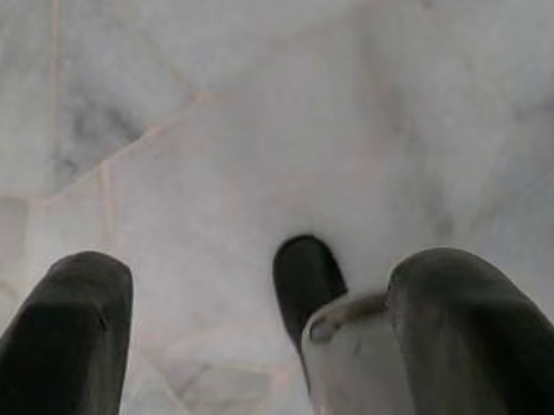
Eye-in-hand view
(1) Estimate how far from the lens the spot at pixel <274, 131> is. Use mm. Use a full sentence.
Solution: The estimated depth of the spot at pixel <274, 131> from the camera is 647 mm.
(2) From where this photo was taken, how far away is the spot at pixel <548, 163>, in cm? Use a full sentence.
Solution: From the lens, the spot at pixel <548, 163> is about 64.2 cm away.
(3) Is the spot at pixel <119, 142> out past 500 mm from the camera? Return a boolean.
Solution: True
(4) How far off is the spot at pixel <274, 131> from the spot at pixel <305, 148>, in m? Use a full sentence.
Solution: From the spot at pixel <305, 148> to the spot at pixel <274, 131> it is 0.036 m.
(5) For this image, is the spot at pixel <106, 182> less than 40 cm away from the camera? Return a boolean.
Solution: False
